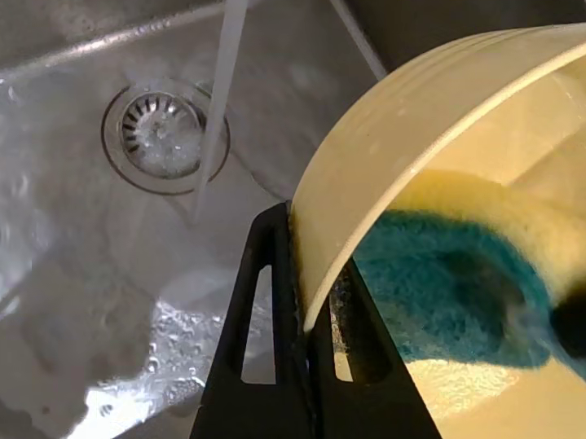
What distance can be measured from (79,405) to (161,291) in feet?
0.366

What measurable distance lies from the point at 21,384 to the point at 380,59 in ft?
1.480

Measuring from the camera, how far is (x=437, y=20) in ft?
1.601

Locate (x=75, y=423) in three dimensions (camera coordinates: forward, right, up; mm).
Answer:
(392, -170, -160)

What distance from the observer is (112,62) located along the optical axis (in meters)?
0.485

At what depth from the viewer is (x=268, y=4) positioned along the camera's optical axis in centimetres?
55.0

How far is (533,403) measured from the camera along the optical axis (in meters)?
0.171

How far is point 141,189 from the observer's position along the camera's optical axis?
0.462 metres

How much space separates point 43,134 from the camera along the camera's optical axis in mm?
448

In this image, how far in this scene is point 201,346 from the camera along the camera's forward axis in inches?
17.25

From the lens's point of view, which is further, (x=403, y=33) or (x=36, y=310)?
(x=403, y=33)

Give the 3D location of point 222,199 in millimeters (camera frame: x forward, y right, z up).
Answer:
(480, -65, 17)

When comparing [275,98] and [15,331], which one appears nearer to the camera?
[15,331]

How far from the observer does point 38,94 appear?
0.456 m

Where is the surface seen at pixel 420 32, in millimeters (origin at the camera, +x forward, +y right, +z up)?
(506, 115, 170)

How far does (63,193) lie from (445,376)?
0.368 meters

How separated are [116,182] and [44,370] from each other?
0.170 metres

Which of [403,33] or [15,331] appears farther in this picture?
[403,33]

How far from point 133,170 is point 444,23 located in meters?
0.301

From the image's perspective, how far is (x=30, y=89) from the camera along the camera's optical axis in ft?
1.491

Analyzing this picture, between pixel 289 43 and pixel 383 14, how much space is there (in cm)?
9.4
